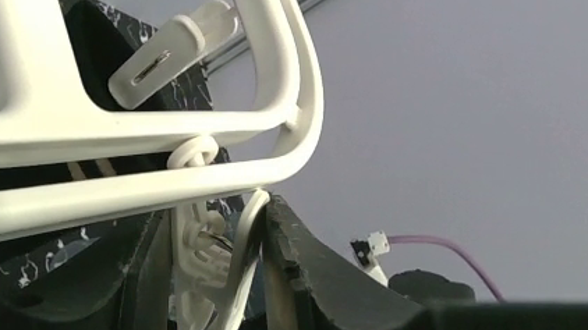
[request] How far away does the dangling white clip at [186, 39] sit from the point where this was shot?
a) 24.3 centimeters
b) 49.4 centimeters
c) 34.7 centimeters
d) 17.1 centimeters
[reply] d)
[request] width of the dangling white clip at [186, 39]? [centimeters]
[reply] 1.5 centimeters
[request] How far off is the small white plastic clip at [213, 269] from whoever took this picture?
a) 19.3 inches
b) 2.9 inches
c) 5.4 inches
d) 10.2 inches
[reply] c)
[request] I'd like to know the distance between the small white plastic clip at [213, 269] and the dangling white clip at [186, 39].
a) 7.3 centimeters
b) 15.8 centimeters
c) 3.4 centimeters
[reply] a)
